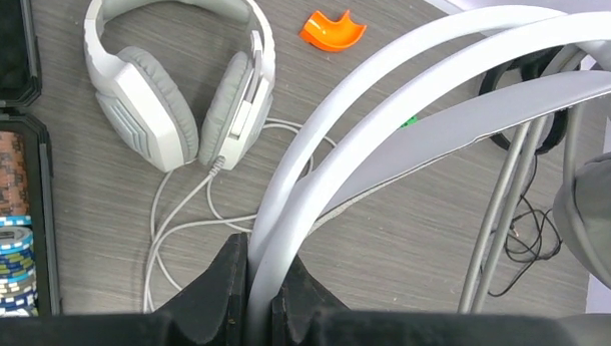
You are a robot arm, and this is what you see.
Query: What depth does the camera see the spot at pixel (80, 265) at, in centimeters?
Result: 39.1 cm.
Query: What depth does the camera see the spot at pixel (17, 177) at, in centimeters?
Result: 32.5 cm.
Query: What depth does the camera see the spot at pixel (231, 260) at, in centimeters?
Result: 11.5 cm.
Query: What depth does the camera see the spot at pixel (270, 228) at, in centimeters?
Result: 10.8 cm.
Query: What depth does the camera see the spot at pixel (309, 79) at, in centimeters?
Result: 53.6 cm.
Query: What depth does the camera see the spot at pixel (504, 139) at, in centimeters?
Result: 66.2 cm.
